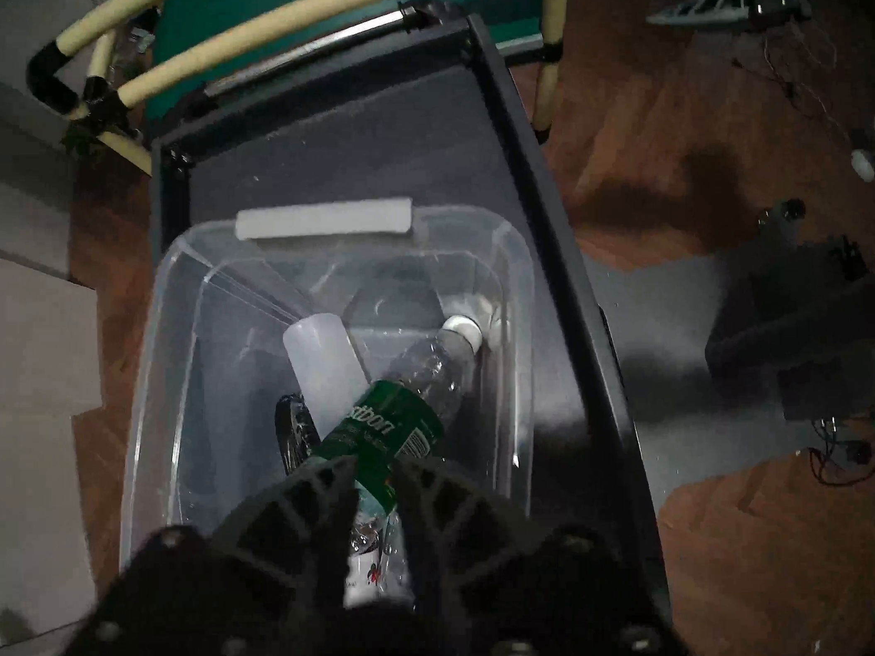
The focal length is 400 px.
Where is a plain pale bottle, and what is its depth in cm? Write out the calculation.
Pixel: (323, 364)
Edge pixels: (299, 384), (358, 358)
Span in the image = √((358 - 299)² + (384 - 358)²) = 64 px
Physical span ≈ 5.3 cm
Distance = focal length · physical span / span in the image = 400 · 5.3 / 64 = 33.1 cm
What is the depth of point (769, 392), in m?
0.850
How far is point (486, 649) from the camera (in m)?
0.055
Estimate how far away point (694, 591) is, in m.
0.882
